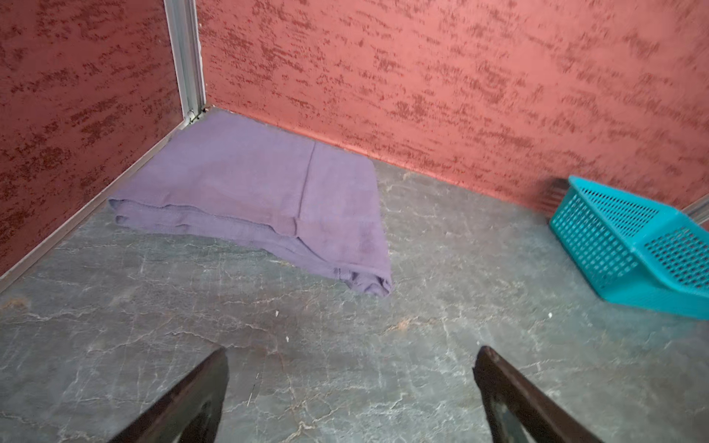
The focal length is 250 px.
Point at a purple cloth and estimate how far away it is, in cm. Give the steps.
Location: (242, 182)
Edges: (149, 161), (382, 226)
Apparent size = √((382 - 149)² + (226 - 161)²) = 242 px
Actual size ≈ 32.4 cm
Distance from the camera = focal length × actual size / apparent size = 250 × 32.4 / 242 = 33.5 cm
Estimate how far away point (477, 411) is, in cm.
27.5
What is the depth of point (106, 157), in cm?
36.3
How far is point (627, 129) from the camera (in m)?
0.507
